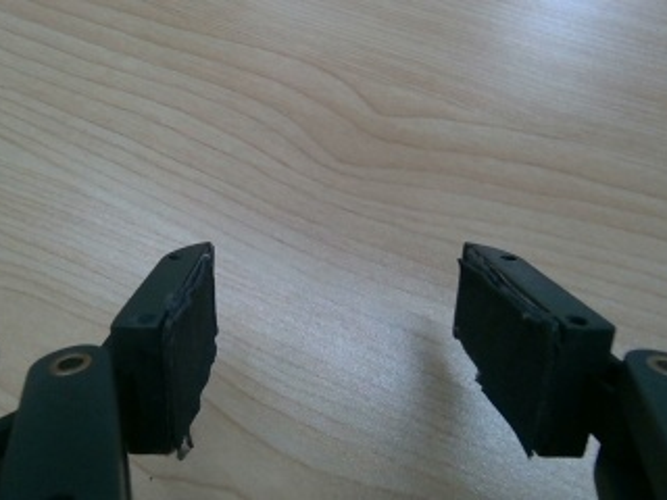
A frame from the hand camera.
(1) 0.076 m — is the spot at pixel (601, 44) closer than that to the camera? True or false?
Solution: false
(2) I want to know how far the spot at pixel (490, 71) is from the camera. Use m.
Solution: 0.171 m
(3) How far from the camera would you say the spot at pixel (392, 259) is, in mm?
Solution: 135 mm
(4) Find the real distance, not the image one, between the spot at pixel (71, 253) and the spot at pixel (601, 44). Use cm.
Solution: 20.2 cm
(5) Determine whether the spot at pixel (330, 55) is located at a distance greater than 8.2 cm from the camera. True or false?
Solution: true
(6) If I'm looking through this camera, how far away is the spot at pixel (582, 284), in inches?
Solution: 5.2 in
